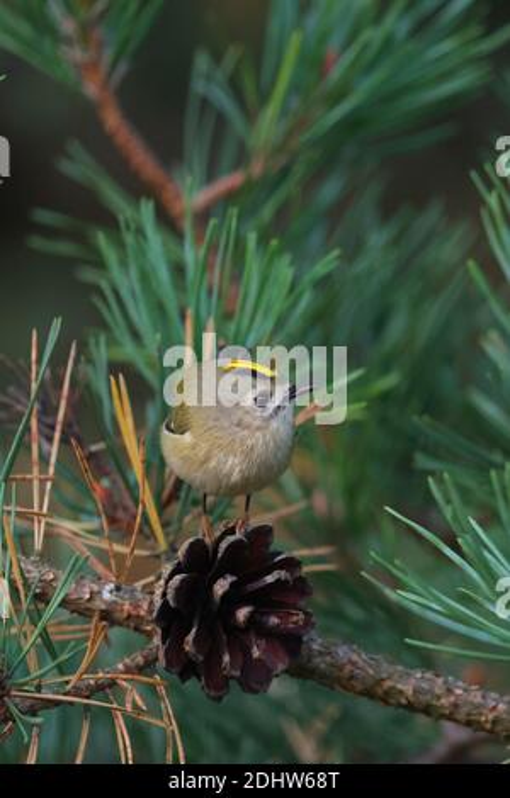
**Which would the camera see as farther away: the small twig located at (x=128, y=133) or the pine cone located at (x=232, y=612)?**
small twig

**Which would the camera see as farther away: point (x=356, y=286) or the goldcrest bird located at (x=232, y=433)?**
point (x=356, y=286)

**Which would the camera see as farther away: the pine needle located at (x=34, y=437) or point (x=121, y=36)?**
point (x=121, y=36)

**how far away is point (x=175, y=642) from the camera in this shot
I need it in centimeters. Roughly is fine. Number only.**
57

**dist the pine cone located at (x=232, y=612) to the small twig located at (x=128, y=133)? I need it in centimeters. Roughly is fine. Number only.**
27

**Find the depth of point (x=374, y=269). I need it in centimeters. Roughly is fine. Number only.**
80

